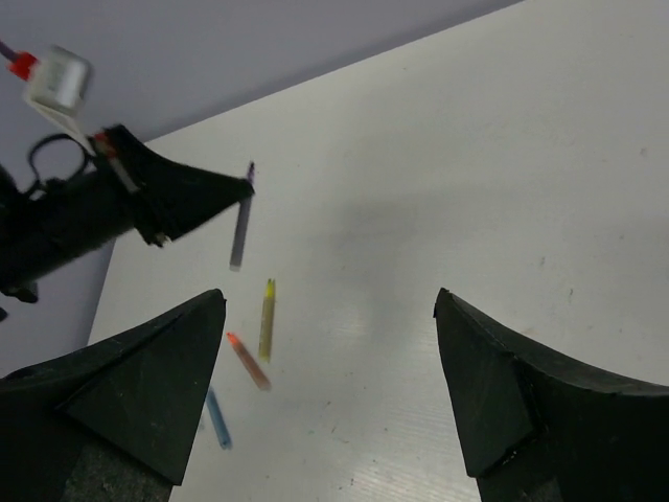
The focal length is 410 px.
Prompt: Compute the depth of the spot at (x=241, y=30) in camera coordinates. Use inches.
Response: 22.3 in

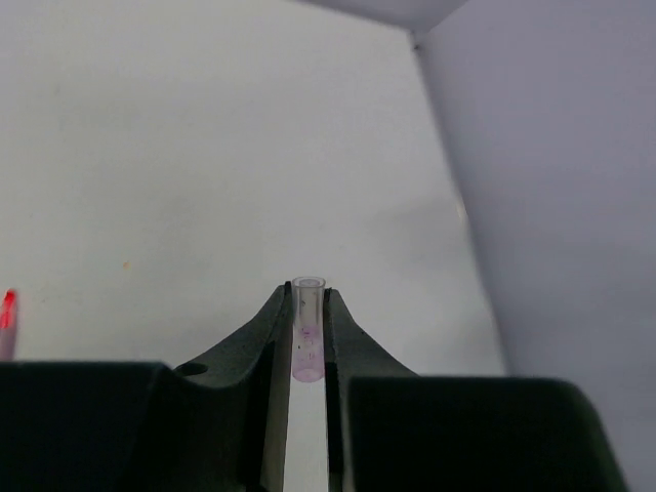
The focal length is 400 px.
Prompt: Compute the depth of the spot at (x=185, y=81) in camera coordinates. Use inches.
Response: 15.4 in

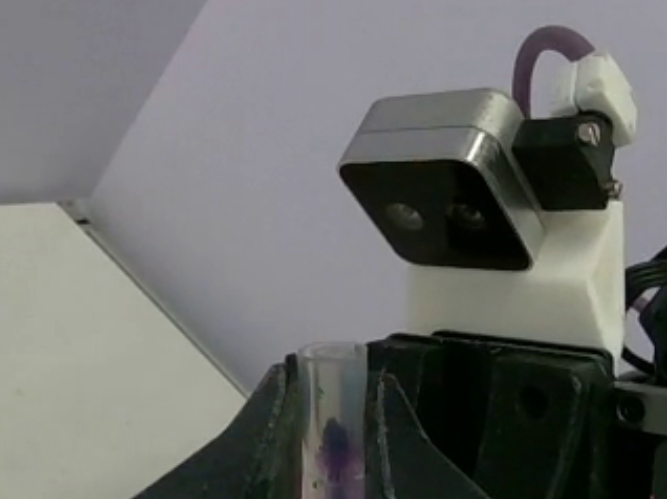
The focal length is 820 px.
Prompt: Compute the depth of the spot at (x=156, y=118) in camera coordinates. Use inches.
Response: 34.4 in

